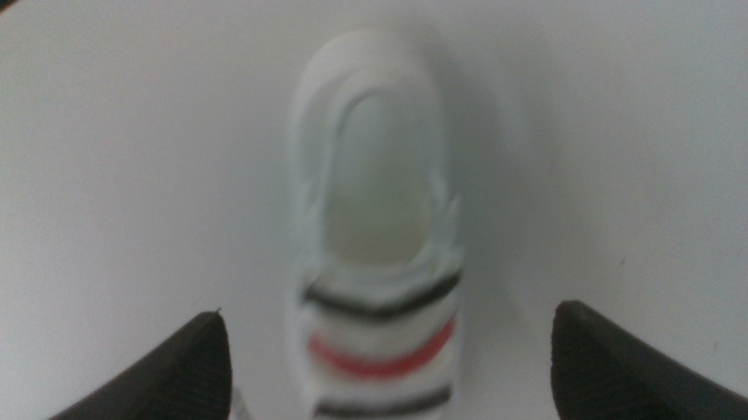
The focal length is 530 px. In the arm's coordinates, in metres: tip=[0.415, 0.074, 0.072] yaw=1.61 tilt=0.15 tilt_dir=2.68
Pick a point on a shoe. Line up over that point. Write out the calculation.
Shoe: at (375, 314)
Going straight down, the gripper lands at: (378, 262)
Gap right in the picture ≈ -0.003 m
Gap up in the picture ≈ -0.013 m
Picture right, in the arm's axes = (cos(yaw), sin(yaw)) = (cos(1.61), sin(1.61)) = (-0.039, 0.999)
Picture up, in the arm's axes = (-sin(yaw), cos(yaw)) = (-0.999, -0.039)
Move = gap right * picture right + gap up * picture up = -0.003 * (-0.039, 0.999) + (-0.013) * (-0.999, -0.039) = (0.013, -0.002) m
Target = tip + move = (0.415, 0.074) + (0.013, -0.002) = (0.428, 0.072) m
Length of the move = sqrt(0.013^2 + (-0.002)^2) = 0.013 m
Lined up already (within 0.02 m)? 0.013 < 0.02, so yes
